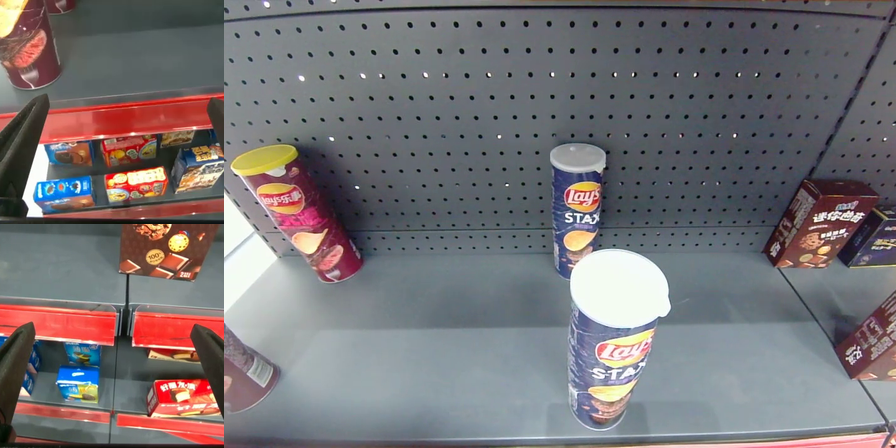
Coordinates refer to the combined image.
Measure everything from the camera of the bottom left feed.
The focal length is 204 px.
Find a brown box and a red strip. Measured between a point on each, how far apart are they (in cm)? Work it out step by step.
Brown box: pixel (166, 249), depth ≈ 21.5 cm
Red strip: pixel (13, 320), depth ≈ 23.9 cm
Offset in the image plane ≈ 18.8 cm
Depth offset = 23.9 - 21.5 = 2.4 cm
Distance = sqrt(offset in the image plane^2 + depth offset^2) = sqrt(18.8^2 + 2.4^2) = 19.0 cm
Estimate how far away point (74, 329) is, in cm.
23.8
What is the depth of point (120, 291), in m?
0.236
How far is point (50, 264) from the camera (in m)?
0.271
